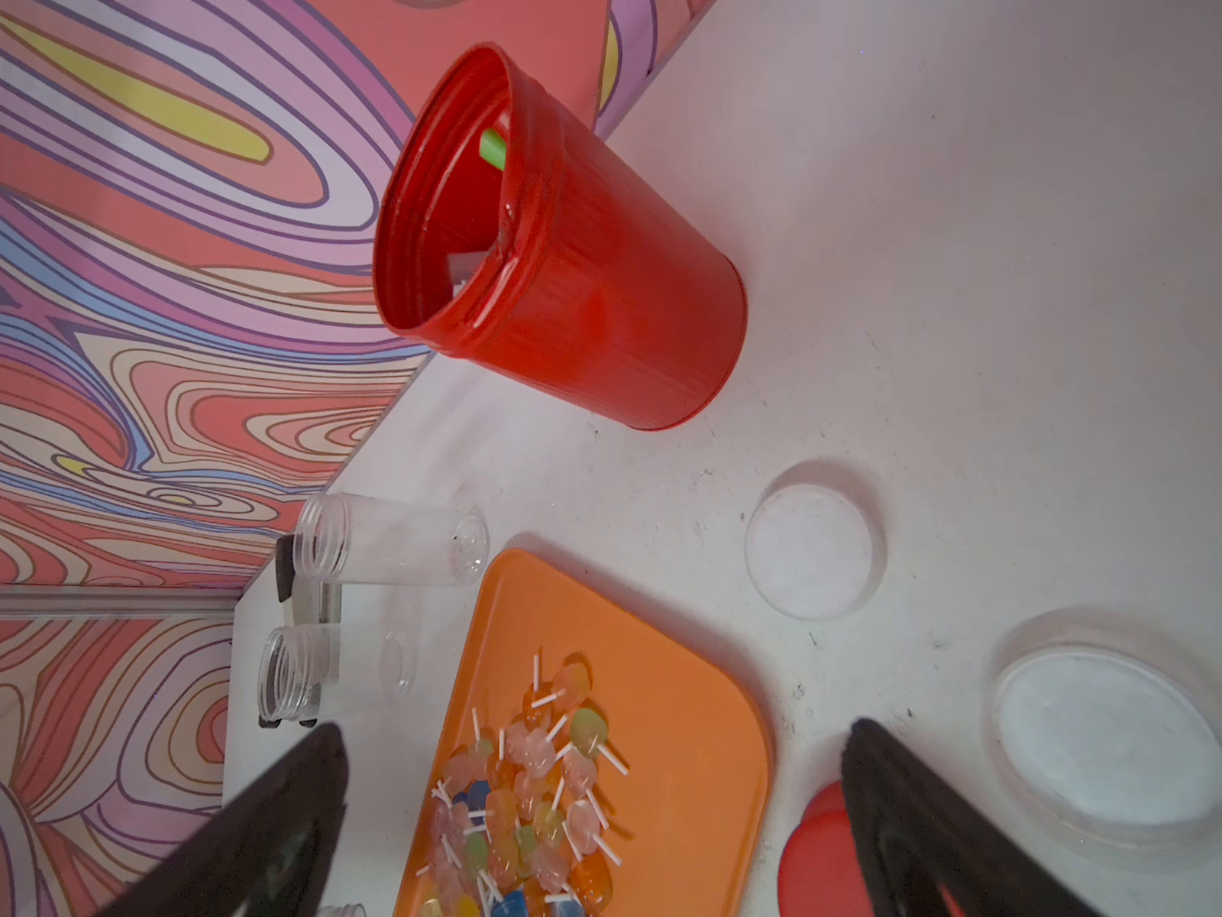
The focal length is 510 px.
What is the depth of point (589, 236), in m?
0.194
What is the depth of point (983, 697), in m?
0.180
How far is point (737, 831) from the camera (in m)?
0.225
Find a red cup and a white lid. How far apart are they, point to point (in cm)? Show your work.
Red cup: pixel (601, 303), depth ≈ 21.0 cm
White lid: pixel (815, 545), depth ≈ 21.7 cm
Offset in the image plane ≈ 13.0 cm
Depth offset = 21.7 - 21.0 = 0.7 cm
Distance = √(offset in the image plane² + depth offset²) = √(13.0² + 0.7²) = 13.0 cm
